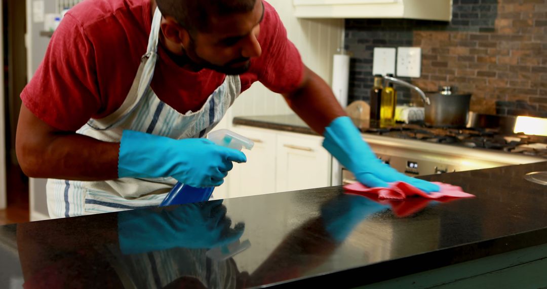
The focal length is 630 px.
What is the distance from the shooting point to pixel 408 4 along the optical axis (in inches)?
121

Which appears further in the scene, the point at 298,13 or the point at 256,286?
the point at 298,13

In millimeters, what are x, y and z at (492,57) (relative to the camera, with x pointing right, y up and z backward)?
(1087, 432, -3156)

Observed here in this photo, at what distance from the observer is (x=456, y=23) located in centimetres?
329

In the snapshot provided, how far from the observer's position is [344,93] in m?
3.71

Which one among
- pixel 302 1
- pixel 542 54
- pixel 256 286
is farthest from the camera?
pixel 302 1

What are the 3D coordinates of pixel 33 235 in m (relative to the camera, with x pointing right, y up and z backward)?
(-0.37, -0.14, -0.98)

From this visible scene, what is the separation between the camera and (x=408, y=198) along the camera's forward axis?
1318 mm

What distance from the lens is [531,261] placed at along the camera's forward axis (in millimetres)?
1132

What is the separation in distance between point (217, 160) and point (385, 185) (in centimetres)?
38

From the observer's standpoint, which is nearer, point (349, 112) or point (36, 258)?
point (36, 258)

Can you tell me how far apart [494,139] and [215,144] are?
1699 mm

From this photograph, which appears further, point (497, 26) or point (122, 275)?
point (497, 26)

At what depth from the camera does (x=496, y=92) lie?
10.3 feet

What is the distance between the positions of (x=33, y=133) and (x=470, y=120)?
2375 millimetres

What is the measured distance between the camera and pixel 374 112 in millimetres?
3361

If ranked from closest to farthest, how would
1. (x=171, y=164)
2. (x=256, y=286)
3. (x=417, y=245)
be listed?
(x=256, y=286)
(x=417, y=245)
(x=171, y=164)

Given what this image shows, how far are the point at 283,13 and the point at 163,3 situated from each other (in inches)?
90.9

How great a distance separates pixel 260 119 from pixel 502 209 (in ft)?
7.45

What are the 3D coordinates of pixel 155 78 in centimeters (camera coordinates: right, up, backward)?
(-28, 15, -148)

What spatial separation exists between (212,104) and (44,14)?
2.98m

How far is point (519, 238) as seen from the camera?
1060mm

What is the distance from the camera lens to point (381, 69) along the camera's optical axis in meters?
3.64
